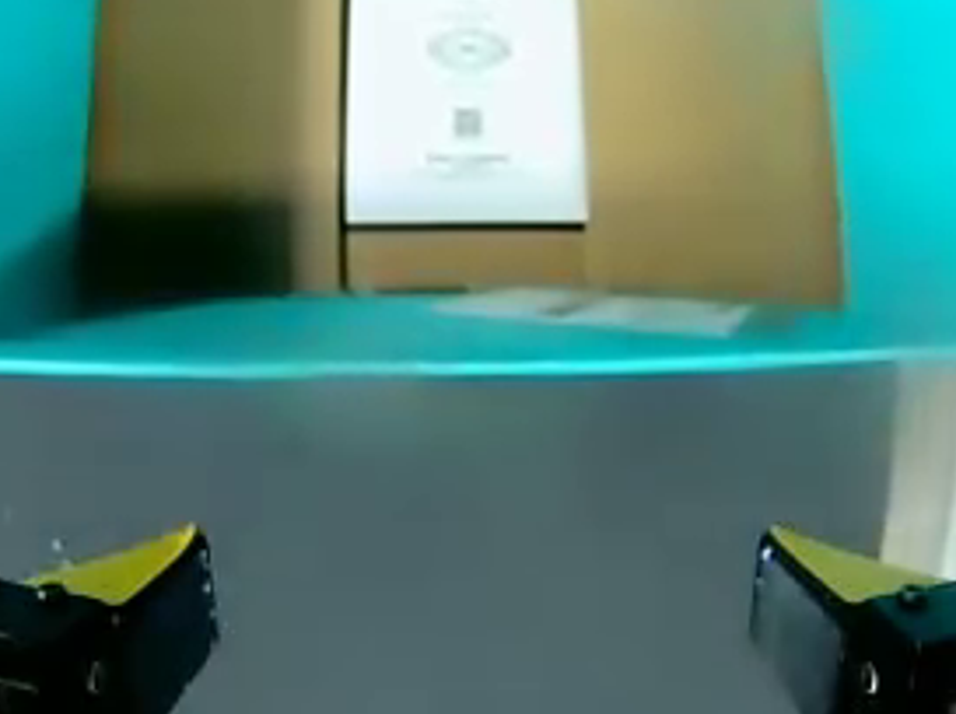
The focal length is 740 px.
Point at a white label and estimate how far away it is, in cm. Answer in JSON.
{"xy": [467, 138], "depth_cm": 34.7}
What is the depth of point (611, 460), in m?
0.350
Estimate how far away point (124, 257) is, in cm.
33.9
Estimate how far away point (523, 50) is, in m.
0.346
